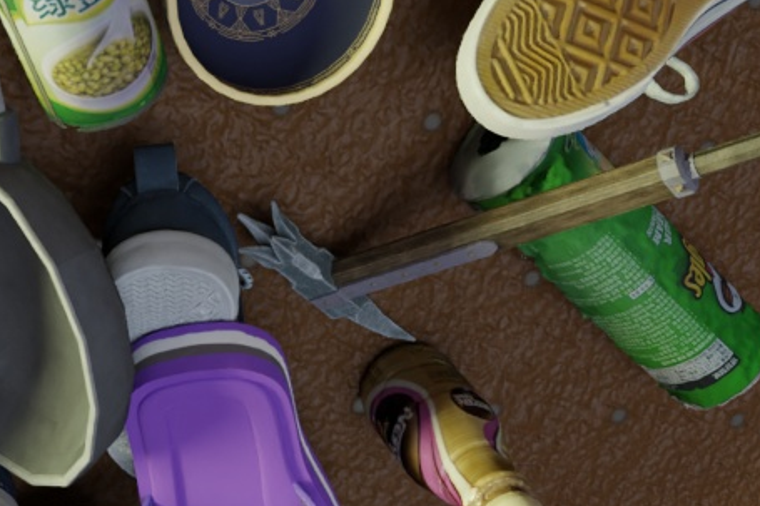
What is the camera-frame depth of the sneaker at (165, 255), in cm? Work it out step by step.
Opposite edges: (144, 145), (190, 323)
Physical size across the view ~ 9.7 cm
Size in pixels = sqrt((190 - 144)**2 + (323 - 145)**2) = 184 px
Focal length ~ 1530 px
Distance = focal length * physical size / size in pixels = 1530 * 9.7 / 184 = 80.7 cm
